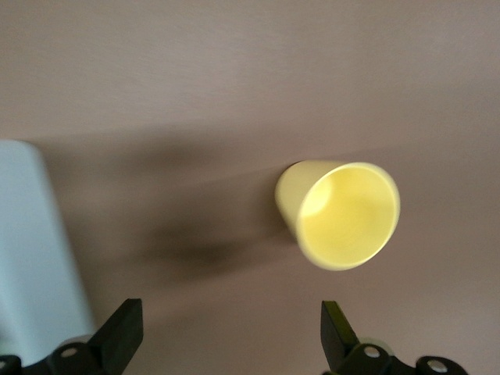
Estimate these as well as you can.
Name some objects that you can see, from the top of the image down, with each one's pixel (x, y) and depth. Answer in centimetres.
- yellow plastic cup: [340, 215]; 27.9 cm
- light blue plastic object: [44, 305]; 25.2 cm

